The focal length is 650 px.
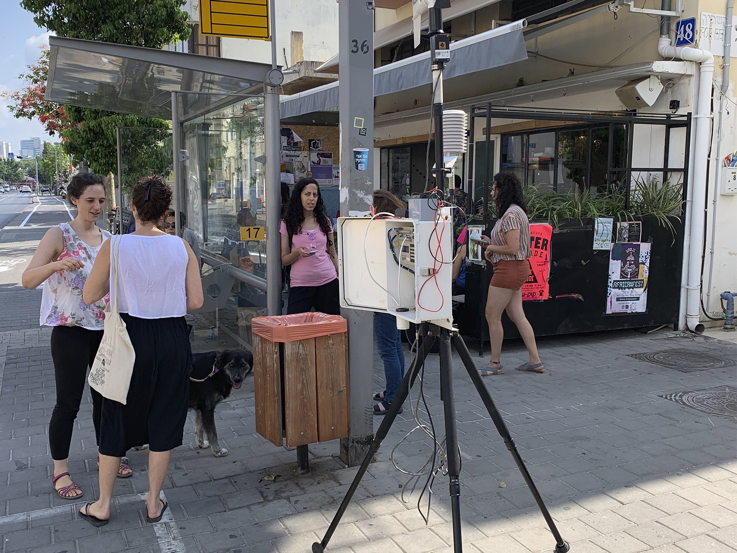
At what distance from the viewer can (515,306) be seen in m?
6.32

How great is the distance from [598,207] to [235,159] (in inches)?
161

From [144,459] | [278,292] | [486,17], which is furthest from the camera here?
[486,17]

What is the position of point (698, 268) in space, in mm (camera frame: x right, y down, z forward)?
(3864, -89, 7641)

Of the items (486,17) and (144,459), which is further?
(486,17)

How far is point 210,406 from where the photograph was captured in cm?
436

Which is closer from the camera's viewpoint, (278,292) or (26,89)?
(278,292)

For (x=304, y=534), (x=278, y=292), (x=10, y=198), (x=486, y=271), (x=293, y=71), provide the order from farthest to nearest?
(x=10, y=198) > (x=293, y=71) > (x=486, y=271) > (x=278, y=292) > (x=304, y=534)

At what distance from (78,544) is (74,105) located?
6.37 m

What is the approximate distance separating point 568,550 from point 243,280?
4.32 metres

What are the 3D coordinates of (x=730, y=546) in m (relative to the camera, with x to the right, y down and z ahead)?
(1.82, 1.36, 3.29)

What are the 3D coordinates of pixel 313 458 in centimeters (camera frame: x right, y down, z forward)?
(-37, 122, 438)

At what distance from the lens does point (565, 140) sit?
9406mm

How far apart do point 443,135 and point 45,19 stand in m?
10.2

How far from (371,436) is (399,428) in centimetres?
71

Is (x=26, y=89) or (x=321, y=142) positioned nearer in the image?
(x=321, y=142)

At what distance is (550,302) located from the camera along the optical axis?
7.17m

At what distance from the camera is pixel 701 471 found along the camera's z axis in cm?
416

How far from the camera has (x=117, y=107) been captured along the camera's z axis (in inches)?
326

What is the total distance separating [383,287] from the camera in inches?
115

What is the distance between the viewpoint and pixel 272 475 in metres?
4.08

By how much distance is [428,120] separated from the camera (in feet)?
41.3

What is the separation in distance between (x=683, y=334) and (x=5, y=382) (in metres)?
7.34
